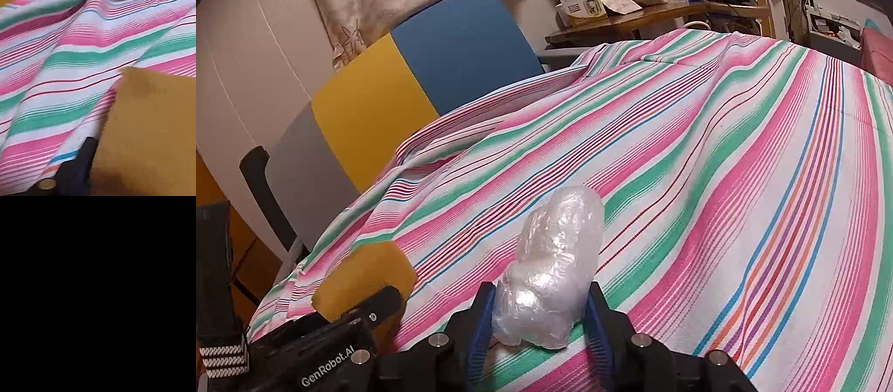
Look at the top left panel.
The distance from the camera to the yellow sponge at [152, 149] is 9.1 centimeters.
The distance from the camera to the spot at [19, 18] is 22.9 centimeters.
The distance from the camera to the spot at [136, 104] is 10.9 centimeters.
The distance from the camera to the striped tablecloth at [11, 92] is 17.9 centimeters.
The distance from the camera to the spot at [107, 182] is 8.9 centimeters.
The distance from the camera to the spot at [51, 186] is 8.1 centimeters.
